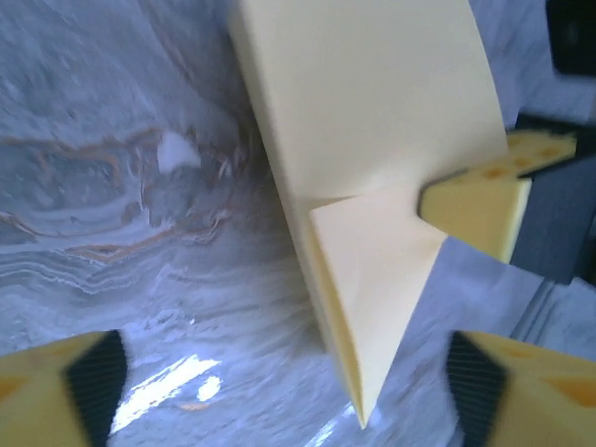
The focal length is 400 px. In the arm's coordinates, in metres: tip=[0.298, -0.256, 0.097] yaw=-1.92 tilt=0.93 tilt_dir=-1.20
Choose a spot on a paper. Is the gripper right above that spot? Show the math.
Paper: pixel (363, 61)
Going straight down, the gripper lands at: (126, 311)
Offset right in the image ≈ 0.063 m
Offset up in the image ≈ 0.099 m
Image right, in the arm's axes = (cos(yaw), sin(yaw)) = (cos(-1.92), sin(-1.92)) = (-0.342, -0.940)
Image up, in the arm's axes = (-sin(yaw), cos(yaw)) = (0.940, -0.342)
Move = offset right · image right + offset up · image up = 0.063 · (-0.342, -0.940) + 0.099 · (0.940, -0.342) = (0.072, -0.093) m
Goal = tip + move = (0.298, -0.256) + (0.072, -0.093) = (0.370, -0.349) m
Distance to move = √(0.072² + (-0.093)²) = 0.118 m
Lined up (within 0.02 m)? 0.118 ≥ 0.02, so no
